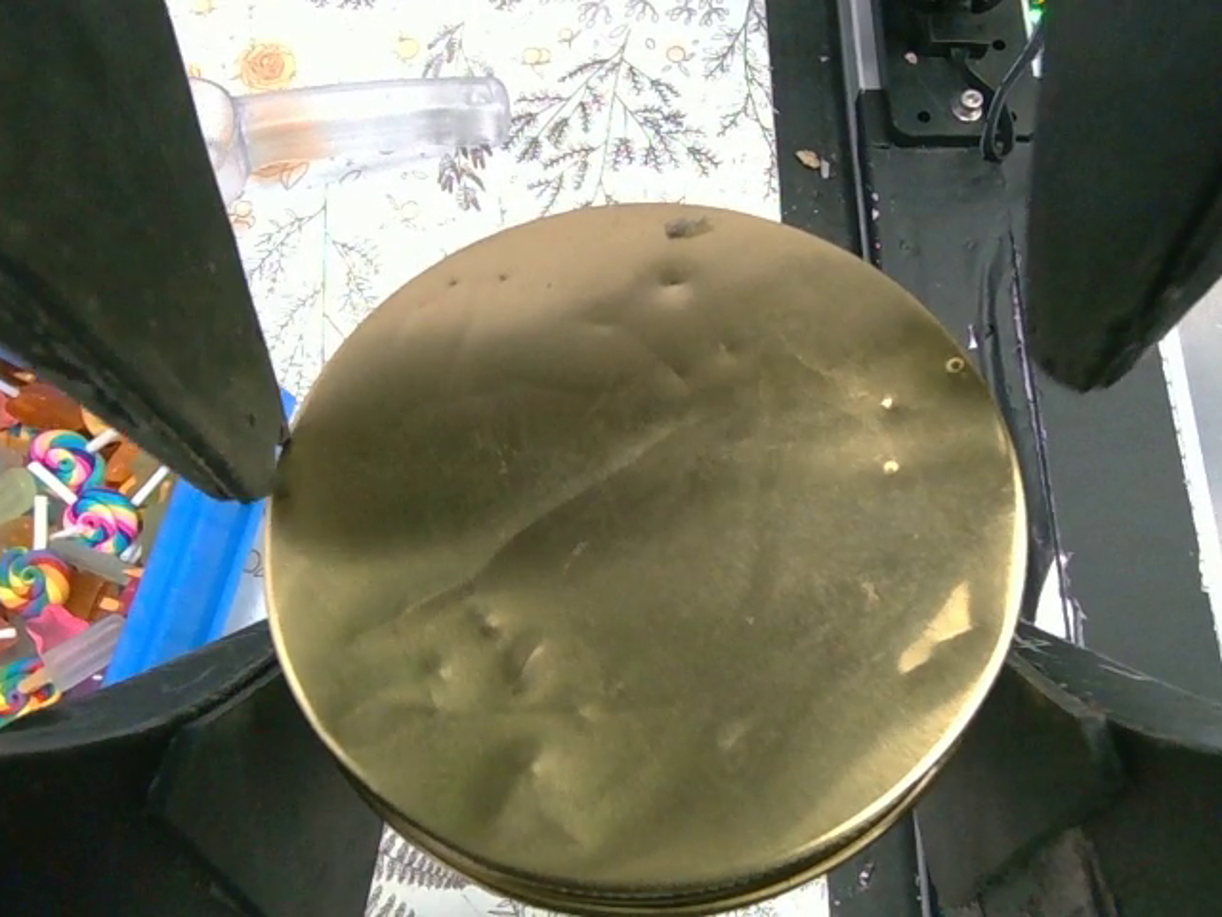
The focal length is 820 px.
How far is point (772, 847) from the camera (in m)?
0.072
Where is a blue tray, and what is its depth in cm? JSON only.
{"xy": [193, 574], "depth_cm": 28.0}
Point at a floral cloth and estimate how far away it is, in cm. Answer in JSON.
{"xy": [655, 96], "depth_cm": 38.9}
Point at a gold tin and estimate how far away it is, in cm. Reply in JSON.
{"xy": [646, 554], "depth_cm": 8.5}
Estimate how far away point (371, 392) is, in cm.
9.5
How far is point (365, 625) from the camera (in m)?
0.082
